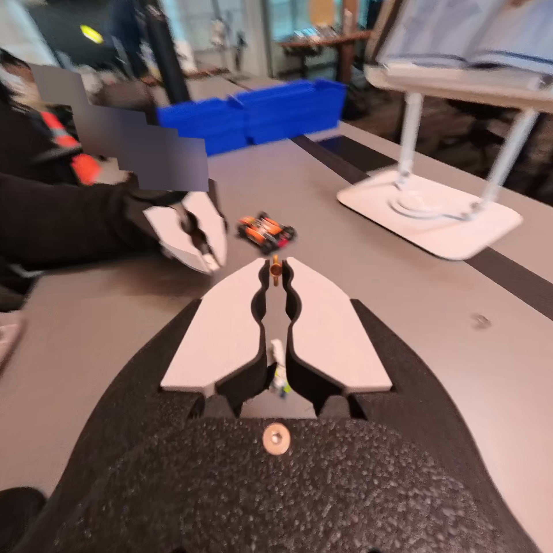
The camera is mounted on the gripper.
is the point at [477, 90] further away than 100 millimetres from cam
yep
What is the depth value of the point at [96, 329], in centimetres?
It's about 27.8 centimetres away.
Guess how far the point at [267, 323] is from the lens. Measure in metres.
I'd estimate 0.259 metres.
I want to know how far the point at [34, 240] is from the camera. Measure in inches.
The point at [34, 240] sits about 13.3 inches away.
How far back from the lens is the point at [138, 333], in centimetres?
Around 26.8 centimetres.
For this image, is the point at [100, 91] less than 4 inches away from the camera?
nope
